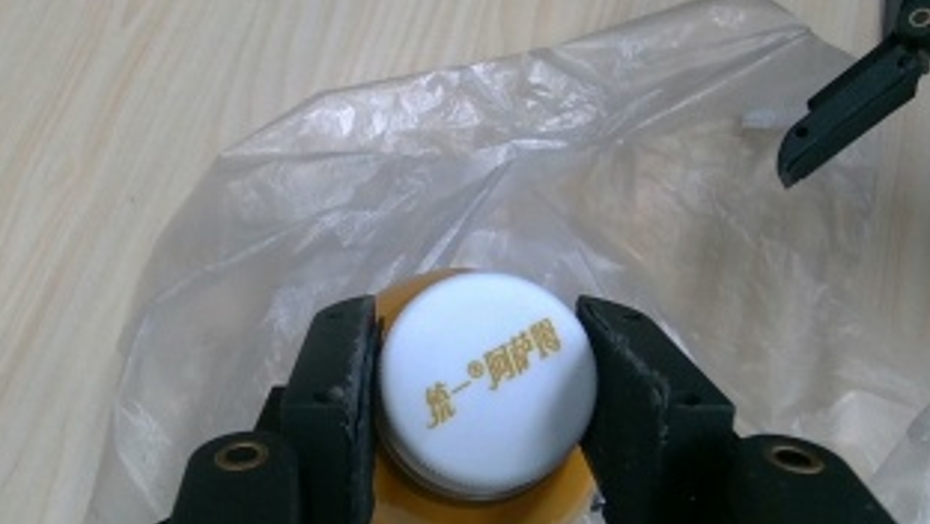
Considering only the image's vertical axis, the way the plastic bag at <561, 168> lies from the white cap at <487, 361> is up.
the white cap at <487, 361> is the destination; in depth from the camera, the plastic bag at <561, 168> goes closer
